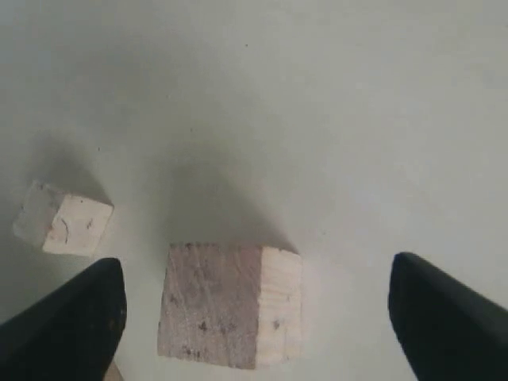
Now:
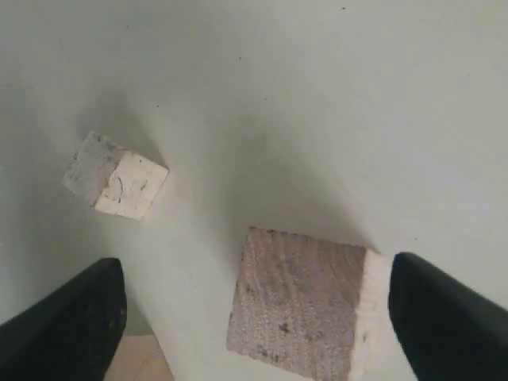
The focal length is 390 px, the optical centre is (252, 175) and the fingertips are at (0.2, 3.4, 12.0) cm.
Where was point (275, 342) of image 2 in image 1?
[196, 340]
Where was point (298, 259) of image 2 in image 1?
[210, 265]
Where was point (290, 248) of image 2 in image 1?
[203, 256]
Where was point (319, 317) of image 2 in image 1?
[230, 312]
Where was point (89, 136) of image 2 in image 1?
[32, 186]
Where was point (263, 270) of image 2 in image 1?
[184, 280]
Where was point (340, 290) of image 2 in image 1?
[244, 286]
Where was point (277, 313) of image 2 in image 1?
[196, 315]
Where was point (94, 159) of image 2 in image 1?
[38, 206]
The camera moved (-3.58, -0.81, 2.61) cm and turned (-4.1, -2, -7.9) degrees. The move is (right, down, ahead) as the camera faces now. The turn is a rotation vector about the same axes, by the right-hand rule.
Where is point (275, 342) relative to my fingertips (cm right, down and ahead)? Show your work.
In image 1: (196, 340)
Lens distortion: small
Without the rotation = (196, 340) rotated by (4.1, 2, 7.9) degrees = (192, 299)
Disparity in x = 192 - 275 = -83 px
Pixels from centre = 192 - 252 = -60 px
Depth = (focal length * move right - pixels from centre * move ahead) / disparity = (390 * (-3.58) - (-60) * 2.61) / (-83) = (-1396.2 - (-156.6)) / (-83) = -1239.6 / (-83) = 14.9 cm
Right of the camera = (x - centre x) * depth / focal length = (275 - 252) * 14.9 / 390 = 0.9 cm
Down from the camera = (y - centre y) * depth / focal length = (342 - 175) * 14.9 / 390 = 6.4 cm
Offset = (right, down, depth) - fingertips = (0.9, 6.4, 14.9) - (0.2, 3.4, 12.0) = (0.7, 3.0, 2.9) cm
Is that point where the fingertips would close? no
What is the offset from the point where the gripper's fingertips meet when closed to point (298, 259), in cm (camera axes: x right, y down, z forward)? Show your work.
In image 1: (210, 265)
Lens distortion: small
Without the rotation = (210, 265) rotated by (4.1, 2, 7.9) degrees = (214, 230)
Disparity in x = 214 - 298 = -84 px
Pixels from centre = 214 - 252 = -38 px
Depth = (focal length * move right - pixels from centre * move ahead) / disparity = (390 * (-3.58) - (-38) * 2.61) / (-84) = (-1396.2 - (-99.18)) / (-84) = -1297.02 / (-84) = 15.4 cm
Right of the camera = (x - centre x) * depth / focal length = (298 - 252) * 15.4 / 390 = 1.8 cm
Down from the camera = (y - centre y) * depth / focal length = (259 - 175) * 15.4 / 390 = 3.3 cm
Offset = (right, down, depth) - fingertips = (1.8, 3.3, 15.4) - (0.2, 3.4, 12.0) = (1.6, -0.1, 3.4) cm
Is that point where the fingertips would close? no
